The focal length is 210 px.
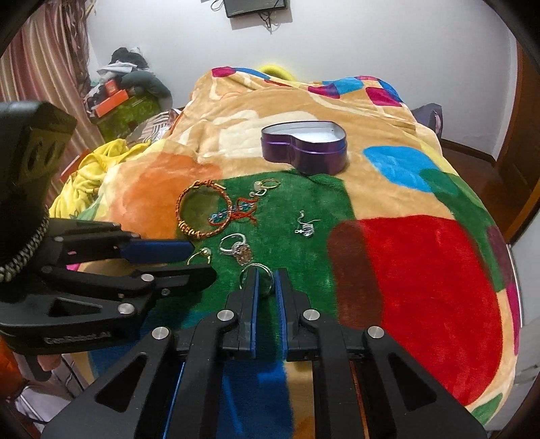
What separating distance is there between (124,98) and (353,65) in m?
1.645

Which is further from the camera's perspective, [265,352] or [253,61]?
[253,61]

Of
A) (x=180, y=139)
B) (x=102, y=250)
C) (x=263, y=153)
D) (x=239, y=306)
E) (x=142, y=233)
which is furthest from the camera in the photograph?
(x=180, y=139)

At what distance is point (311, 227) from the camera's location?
15.4cm

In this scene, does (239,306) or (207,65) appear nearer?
(239,306)

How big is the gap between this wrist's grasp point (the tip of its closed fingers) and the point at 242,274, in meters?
0.015

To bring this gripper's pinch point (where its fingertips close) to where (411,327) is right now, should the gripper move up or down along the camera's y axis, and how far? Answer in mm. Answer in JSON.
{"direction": "down", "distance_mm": 25}

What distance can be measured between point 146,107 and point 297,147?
179.0cm

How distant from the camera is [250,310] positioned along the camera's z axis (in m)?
0.083

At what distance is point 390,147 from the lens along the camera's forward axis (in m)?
0.226

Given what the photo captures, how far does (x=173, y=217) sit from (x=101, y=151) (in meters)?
0.672

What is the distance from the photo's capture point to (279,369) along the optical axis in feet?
0.288

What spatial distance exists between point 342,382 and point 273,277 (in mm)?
85

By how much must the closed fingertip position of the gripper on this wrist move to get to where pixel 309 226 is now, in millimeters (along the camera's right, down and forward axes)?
(34, -35, 26)

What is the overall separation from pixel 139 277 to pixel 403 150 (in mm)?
307

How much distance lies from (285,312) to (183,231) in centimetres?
11.2

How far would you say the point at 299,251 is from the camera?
14.1 cm

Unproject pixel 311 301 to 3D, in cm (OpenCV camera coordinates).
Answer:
(2.8, 4.6, 11.4)

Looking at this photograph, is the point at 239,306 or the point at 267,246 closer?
the point at 239,306

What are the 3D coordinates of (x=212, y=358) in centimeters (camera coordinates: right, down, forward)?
(-1.6, 4.3, 5.5)

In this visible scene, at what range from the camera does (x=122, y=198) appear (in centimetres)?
17.5

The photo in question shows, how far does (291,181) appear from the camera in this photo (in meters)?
0.200

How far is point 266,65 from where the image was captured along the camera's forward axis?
1.132m

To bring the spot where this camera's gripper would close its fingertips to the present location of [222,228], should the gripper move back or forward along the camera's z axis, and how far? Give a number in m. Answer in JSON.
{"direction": "forward", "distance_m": 0.036}

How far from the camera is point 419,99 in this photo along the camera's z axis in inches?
37.98

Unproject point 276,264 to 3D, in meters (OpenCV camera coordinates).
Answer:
(0.009, 0.027, 0.134)

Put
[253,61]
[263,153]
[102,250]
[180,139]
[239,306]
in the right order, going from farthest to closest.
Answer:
[253,61] → [180,139] → [263,153] → [102,250] → [239,306]
